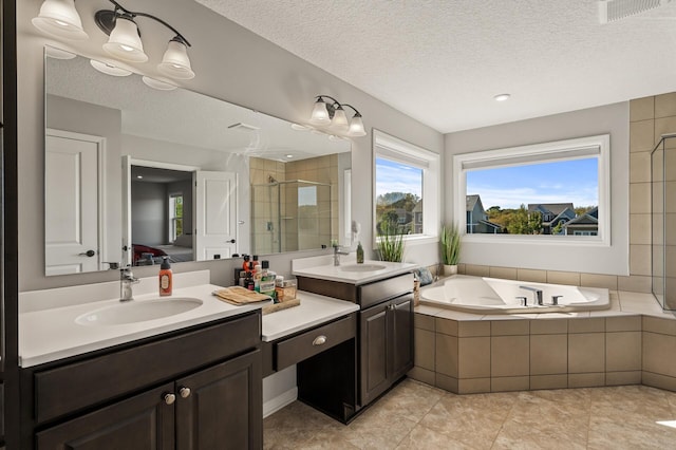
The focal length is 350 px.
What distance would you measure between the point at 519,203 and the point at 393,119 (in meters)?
1.82

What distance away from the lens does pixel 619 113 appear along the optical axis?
10.5 feet

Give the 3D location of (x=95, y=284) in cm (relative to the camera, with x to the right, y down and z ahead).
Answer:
(-101, 25, 145)

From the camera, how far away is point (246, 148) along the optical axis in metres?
2.04

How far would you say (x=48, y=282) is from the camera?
1.34 metres

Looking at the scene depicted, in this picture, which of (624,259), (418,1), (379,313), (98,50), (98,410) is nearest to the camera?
(98,410)

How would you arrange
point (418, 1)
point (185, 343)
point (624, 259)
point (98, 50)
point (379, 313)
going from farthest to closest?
point (624, 259) > point (379, 313) > point (418, 1) > point (98, 50) > point (185, 343)

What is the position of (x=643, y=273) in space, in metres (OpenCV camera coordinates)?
(2.78, 0.44, 3.14)

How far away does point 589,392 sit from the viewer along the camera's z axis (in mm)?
2477

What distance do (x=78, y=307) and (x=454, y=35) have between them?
2330mm

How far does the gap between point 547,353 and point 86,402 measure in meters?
2.76

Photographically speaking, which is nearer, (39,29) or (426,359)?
(39,29)

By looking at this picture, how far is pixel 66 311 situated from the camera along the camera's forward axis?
1.30 meters

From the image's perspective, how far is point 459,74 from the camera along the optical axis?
256cm

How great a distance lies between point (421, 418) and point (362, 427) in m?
0.39

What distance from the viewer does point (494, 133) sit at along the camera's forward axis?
3.90 metres

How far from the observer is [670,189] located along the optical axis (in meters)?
2.77

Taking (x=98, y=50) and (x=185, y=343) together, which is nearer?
(x=185, y=343)

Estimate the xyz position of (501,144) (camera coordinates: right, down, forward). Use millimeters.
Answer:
(1819, -901, 3854)

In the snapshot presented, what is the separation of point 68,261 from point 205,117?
0.91 metres

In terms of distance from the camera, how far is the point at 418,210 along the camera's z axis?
408cm

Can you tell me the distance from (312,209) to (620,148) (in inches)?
117

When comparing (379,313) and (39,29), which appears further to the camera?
(379,313)
